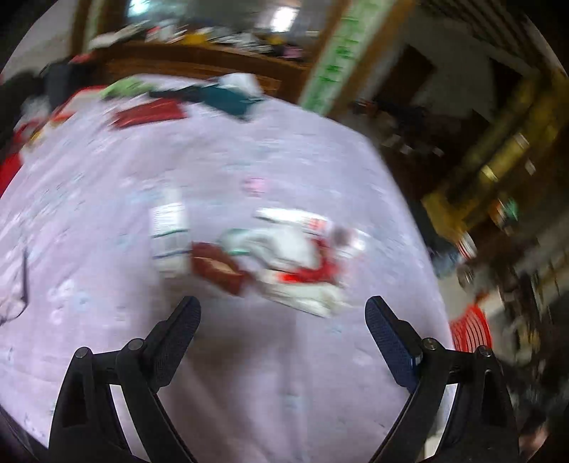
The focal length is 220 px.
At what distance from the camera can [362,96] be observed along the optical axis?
379.1cm

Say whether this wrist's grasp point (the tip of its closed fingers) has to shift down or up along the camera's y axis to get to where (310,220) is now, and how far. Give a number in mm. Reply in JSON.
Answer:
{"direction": "up", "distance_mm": 58}

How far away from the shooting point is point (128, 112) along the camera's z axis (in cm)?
32.4

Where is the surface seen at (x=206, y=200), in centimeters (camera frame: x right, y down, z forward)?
(-10.9, -5.0, 29.2)

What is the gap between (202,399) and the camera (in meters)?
0.155

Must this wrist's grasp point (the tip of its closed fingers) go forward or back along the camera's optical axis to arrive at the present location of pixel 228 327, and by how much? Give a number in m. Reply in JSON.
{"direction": "forward", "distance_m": 0.079}

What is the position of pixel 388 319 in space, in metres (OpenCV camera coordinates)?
(0.049, 0.038, 0.088)

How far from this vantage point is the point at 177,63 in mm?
694

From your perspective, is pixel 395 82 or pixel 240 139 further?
pixel 395 82

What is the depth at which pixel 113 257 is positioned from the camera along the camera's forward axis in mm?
197

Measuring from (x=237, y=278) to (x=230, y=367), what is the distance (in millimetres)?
92

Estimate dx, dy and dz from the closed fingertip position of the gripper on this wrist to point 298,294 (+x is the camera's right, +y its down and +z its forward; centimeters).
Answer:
(1.7, 2.6, 9.4)

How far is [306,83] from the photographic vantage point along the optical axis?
2.946ft

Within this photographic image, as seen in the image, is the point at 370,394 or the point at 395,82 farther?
the point at 395,82

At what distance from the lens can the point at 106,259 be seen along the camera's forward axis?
0.626ft

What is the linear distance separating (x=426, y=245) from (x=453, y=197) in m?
0.563

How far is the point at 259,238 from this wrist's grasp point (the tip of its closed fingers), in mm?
107

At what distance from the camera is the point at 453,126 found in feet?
7.313

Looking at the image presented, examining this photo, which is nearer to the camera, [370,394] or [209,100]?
[370,394]

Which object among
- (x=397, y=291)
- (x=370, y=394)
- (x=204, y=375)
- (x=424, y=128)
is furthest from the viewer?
(x=424, y=128)

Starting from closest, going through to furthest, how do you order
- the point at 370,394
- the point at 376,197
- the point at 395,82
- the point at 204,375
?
the point at 204,375 < the point at 370,394 < the point at 376,197 < the point at 395,82

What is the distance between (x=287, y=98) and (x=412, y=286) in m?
1.035

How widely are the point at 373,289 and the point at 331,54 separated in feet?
3.892

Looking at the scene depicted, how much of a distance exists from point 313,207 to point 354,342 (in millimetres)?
225

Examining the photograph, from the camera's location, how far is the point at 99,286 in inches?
6.77

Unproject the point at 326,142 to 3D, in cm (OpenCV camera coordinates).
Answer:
(11.7, -25.4, 54.8)

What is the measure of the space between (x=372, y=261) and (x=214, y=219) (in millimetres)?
259
